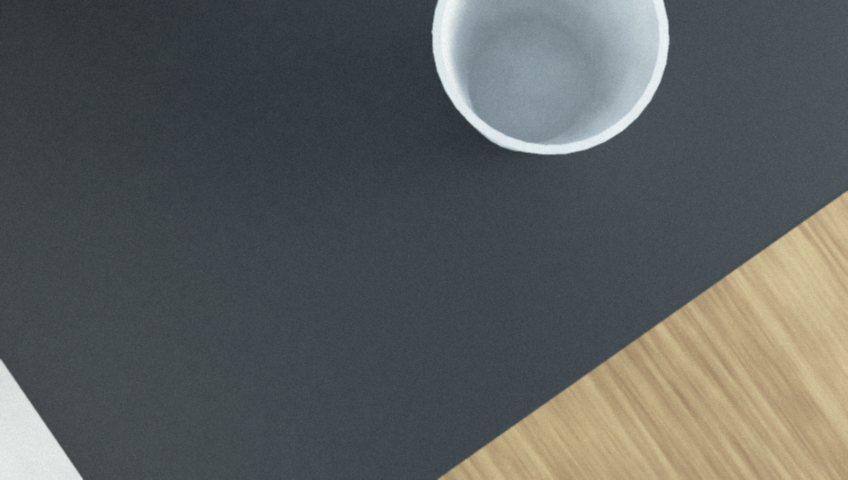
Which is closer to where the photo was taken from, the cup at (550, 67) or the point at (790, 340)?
Depth-wise, of the cup at (550, 67) and the point at (790, 340), the nearer is the cup at (550, 67).
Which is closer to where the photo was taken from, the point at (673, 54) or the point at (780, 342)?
Depth-wise, of the point at (673, 54) and the point at (780, 342), the nearer is the point at (673, 54).
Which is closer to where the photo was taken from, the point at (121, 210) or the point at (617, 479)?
Depth-wise, of the point at (121, 210) and the point at (617, 479), the nearer is the point at (121, 210).
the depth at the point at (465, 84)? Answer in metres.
In this image, the depth of the point at (465, 84) is roughly 0.571 m.
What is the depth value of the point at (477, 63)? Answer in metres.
By my estimate, the point at (477, 63) is 0.584 m from the camera.
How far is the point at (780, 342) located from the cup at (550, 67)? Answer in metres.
Measured point to point, the point at (780, 342) and the cup at (550, 67) are 0.742 m apart.
